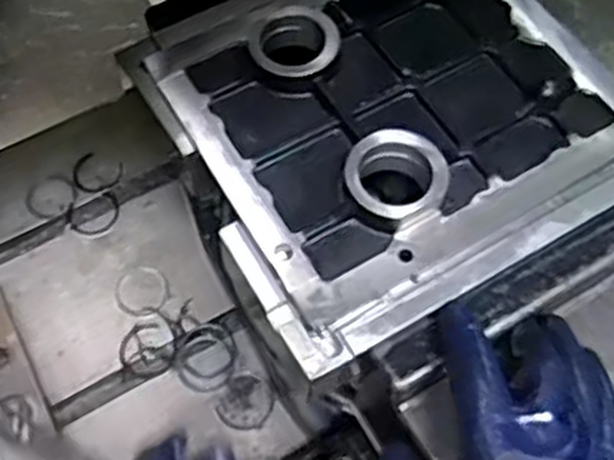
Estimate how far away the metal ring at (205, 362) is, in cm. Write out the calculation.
Edge pixels: (205, 323), (205, 393)
Real span: about 5.4 cm
Span in the image = 393 - 323 = 70 px
Focal length: about 830 px
Distance = focal length * real span / span in the image = 830 * 5.4 / 70 = 64.0 cm
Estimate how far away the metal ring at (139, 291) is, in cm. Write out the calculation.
Edge pixels: (113, 291), (170, 291)
Real span: about 4.6 cm
Span in the image = 170 - 113 = 57 px
Distance = focal length * real span / span in the image = 830 * 4.6 / 57 = 67.0 cm
